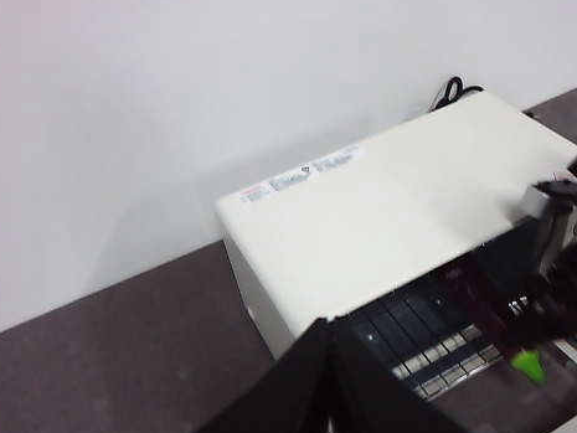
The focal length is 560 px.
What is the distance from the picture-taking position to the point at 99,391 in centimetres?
69.9

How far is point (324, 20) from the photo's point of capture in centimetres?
73.0

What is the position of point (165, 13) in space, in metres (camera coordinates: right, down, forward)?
(-0.137, -0.228, 0.647)

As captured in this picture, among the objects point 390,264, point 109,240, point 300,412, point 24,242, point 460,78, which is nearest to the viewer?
point 300,412

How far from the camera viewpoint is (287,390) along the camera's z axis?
0.307 feet

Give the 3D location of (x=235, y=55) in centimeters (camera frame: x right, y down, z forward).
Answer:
(-6.6, -20.0, 70.8)

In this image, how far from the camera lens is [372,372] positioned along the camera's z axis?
0.099 meters

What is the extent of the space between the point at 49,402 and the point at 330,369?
0.687 m

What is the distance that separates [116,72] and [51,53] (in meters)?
0.068

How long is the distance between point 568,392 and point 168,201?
0.552 meters

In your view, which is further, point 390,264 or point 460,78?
point 460,78

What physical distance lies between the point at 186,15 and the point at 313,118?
0.233 meters

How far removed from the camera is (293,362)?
104mm

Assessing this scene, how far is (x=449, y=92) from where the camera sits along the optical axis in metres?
0.887

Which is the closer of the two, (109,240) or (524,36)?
(109,240)

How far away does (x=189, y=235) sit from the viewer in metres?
0.843

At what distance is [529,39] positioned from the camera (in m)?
0.895

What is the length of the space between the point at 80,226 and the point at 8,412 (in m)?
0.238

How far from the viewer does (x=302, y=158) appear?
84.7cm

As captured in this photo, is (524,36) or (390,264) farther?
(524,36)

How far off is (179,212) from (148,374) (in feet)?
0.744

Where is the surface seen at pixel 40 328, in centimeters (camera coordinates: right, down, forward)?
(-33.7, 15.3, 79.6)

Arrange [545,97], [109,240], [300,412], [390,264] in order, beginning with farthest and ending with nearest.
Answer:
[545,97], [109,240], [390,264], [300,412]
